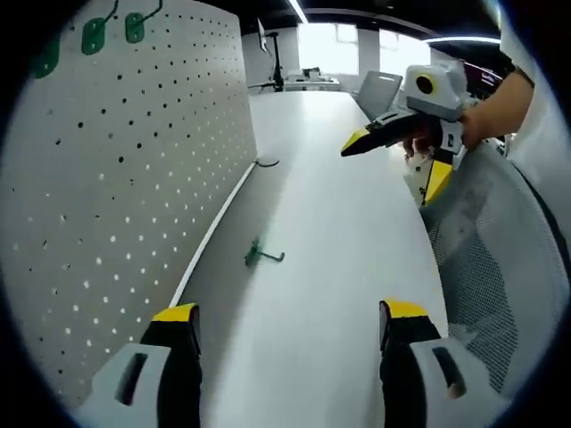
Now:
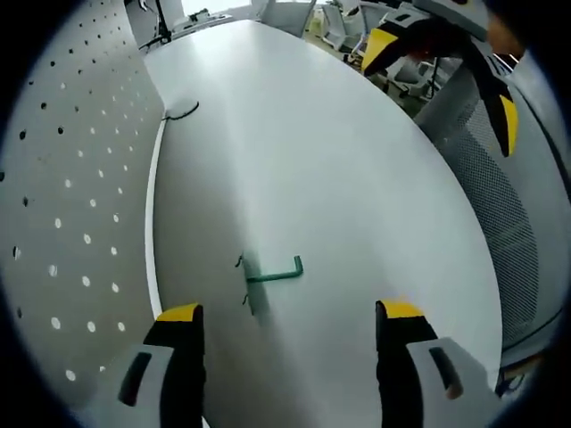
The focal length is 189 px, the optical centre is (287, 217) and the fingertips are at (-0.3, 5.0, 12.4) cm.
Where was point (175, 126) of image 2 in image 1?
[259, 171]
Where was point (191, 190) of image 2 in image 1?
[251, 208]
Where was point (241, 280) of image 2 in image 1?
[251, 248]
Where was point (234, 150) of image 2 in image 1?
[284, 197]
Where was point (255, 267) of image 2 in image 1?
[261, 247]
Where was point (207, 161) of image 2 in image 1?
[266, 198]
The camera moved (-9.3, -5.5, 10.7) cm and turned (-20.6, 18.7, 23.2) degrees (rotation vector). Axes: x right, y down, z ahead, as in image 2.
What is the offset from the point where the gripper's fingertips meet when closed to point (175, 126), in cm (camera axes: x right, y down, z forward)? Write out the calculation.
Match in image 1: (259, 171)
Lens distortion: too large to triangulate
Depth ≈ 20.6 cm
Right of the camera ≈ -15.6 cm
Down from the camera ≈ -12.7 cm
Offset = (right, down, depth) - fingertips = (-15.6, -12.7, 20.6) - (-0.3, 5.0, 12.4) = (-15.3, -17.7, 8.2) cm
Is that point where the fingertips would close? no
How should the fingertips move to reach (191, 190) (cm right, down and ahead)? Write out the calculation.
Match in image 1: (251, 208)
Lens distortion: too large to triangulate
Depth ≈ 16.2 cm
Right of the camera ≈ -9.1 cm
Down from the camera ≈ -2.6 cm
Offset = (right, down, depth) - fingertips = (-9.1, -2.6, 16.2) - (-0.3, 5.0, 12.4) = (-8.8, -7.6, 3.8) cm
Is that point where the fingertips would close? no
